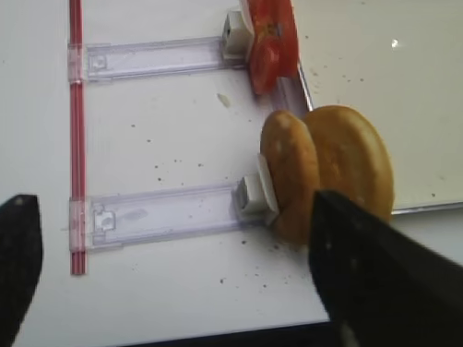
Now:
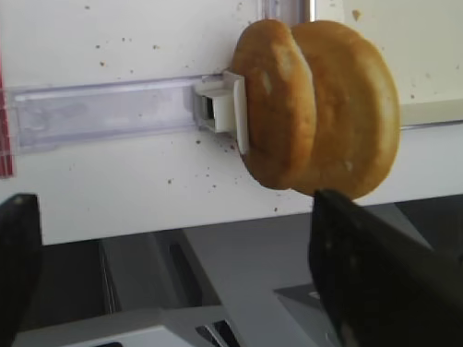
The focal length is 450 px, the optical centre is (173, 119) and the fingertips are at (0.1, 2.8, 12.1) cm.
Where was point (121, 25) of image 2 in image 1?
[173, 151]
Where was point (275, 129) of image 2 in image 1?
[289, 174]
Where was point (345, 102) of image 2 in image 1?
[342, 151]
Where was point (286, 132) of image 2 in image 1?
[295, 167]
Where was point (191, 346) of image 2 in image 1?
out of view
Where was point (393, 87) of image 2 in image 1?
[371, 125]
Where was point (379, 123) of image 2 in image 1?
[367, 150]
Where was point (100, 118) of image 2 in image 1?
[158, 220]
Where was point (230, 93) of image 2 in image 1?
[256, 171]
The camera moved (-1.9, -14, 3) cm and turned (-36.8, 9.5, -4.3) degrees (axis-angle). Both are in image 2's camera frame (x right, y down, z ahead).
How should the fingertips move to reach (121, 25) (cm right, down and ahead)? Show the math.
Same point in image 1: (173, 151)
Lens distortion: small
With the camera's turn undone = (173, 151) rotated by (36.8, -9.5, 4.3) degrees = (98, -176)
Disparity in y = -176 - 25 = -201 px
Pixels from centre = -176 - 119 = -295 px
Depth = (focal length × move down - pixels from centre × move ahead) / disparity = (450 × (-14) - (-295) × 3) / (-201) = (-6300 - (-885)) / (-201) = -5415 / (-201) = 26.9 cm
Right of the camera = (x - centre x) × depth / focal length = (121 - 173) × 26.9 / 450 = -3.1 cm
Down from the camera = (y - centre y) × depth / focal length = (25 - 119) × 26.9 / 450 = -5.6 cm
Offset = (right, down, depth) - fingertips = (-3.1, -5.6, 26.9) - (0.1, 2.8, 12.1) = (-3.2, -8.4, 14.8) cm
Is that point where the fingertips would close? no
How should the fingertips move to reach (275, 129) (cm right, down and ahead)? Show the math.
Same point in image 1: (289, 174)
Lens distortion: small
With the camera's turn undone = (289, 174) rotated by (36.8, -9.5, 4.3) degrees = (227, -129)
Disparity in y = -129 - 129 = -258 px
Pixels from centre = -129 - 119 = -248 px
Depth = (focal length × move down - pixels from centre × move ahead) / disparity = (450 × (-14) - (-248) × 3) / (-258) = (-6300 - (-744)) / (-258) = -5556 / (-258) = 21.5 cm
Right of the camera = (x - centre x) × depth / focal length = (275 - 173) × 21.5 / 450 = 4.9 cm
Down from the camera = (y - centre y) × depth / focal length = (129 - 119) × 21.5 / 450 = 0.5 cm
Offset = (right, down, depth) - fingertips = (4.9, 0.5, 21.5) - (0.1, 2.8, 12.1) = (4.8, -2.3, 9.4) cm
Is that point where the fingertips would close? no
